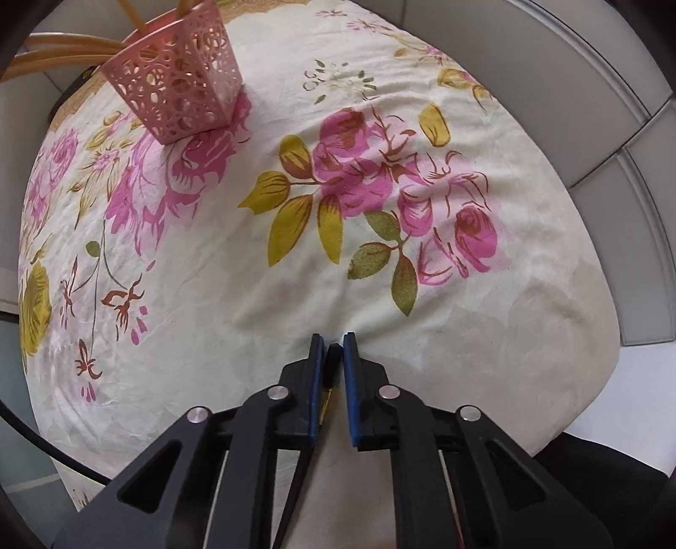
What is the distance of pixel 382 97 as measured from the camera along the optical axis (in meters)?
0.161

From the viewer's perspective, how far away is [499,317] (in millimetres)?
126

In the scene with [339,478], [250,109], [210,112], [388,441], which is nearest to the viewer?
[388,441]

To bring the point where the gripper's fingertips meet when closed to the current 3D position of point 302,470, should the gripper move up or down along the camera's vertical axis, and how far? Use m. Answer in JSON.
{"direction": "down", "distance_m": 0.065}

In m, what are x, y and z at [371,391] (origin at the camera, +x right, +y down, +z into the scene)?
(0.013, 0.038, 0.082)

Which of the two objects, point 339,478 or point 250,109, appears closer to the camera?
point 339,478

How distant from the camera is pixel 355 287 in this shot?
13.3 centimetres

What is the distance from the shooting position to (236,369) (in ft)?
0.410

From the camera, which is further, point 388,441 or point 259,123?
point 259,123

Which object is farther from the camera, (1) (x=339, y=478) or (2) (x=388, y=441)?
(1) (x=339, y=478)

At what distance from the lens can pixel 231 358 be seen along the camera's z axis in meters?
0.126

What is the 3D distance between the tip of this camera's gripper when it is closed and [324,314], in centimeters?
2.0

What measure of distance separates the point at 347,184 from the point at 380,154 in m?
0.032

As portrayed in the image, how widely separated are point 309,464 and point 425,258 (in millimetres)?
128

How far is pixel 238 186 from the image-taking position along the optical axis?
0.149 m

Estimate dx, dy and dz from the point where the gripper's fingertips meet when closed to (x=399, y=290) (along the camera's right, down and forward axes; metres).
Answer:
(0.033, -0.031, 0.003)

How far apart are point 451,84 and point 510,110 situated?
0.064 m

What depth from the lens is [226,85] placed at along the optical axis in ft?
0.471

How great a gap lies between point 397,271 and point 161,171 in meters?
0.186

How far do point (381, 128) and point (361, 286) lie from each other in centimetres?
11.1

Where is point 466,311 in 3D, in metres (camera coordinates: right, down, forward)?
(0.072, 0.018, 0.128)

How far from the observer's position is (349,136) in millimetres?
154

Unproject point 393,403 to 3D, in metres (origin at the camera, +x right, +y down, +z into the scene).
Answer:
(0.018, 0.038, 0.072)

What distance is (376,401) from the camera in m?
0.076

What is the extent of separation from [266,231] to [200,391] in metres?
0.098

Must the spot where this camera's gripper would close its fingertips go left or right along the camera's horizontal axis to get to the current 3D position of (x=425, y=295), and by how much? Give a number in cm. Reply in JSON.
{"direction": "right", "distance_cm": 4.6}

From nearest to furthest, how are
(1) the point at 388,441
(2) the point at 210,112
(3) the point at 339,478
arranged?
(1) the point at 388,441, (3) the point at 339,478, (2) the point at 210,112
